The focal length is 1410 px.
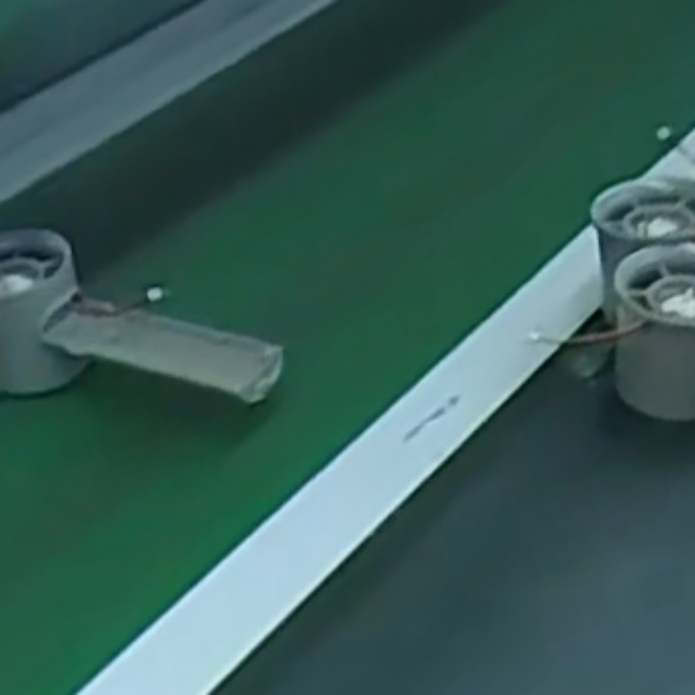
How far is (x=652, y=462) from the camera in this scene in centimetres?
55.8

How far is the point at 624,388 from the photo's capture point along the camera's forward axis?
0.574 m

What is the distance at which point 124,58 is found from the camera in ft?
3.048

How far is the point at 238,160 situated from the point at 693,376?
39.8 centimetres

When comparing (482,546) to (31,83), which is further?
(31,83)

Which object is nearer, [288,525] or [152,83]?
[288,525]

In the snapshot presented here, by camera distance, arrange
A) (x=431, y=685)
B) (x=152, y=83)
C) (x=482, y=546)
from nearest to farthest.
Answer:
(x=431, y=685) → (x=482, y=546) → (x=152, y=83)

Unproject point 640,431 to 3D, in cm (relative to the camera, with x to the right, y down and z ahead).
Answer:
(11.9, 3.4, 57.2)

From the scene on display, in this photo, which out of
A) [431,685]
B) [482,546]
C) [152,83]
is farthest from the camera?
[152,83]

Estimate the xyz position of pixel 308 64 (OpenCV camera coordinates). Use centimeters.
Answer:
(-2.5, -18.1, 93.2)

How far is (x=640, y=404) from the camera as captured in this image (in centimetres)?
57.6

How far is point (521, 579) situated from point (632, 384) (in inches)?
4.15

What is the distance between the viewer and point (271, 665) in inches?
18.86

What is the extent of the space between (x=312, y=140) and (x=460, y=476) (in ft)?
1.049

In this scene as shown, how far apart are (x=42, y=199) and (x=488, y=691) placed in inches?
18.28

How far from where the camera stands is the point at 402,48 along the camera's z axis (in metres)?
0.923

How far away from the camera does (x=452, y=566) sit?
0.514 meters

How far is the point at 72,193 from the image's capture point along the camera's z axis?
833mm

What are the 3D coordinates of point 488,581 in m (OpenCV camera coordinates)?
(0.052, 0.085, 0.509)

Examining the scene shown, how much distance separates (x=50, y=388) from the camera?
64.1 cm

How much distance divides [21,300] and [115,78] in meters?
0.324

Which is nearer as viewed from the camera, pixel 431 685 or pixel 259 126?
pixel 431 685

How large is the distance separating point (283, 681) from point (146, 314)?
21.0 cm
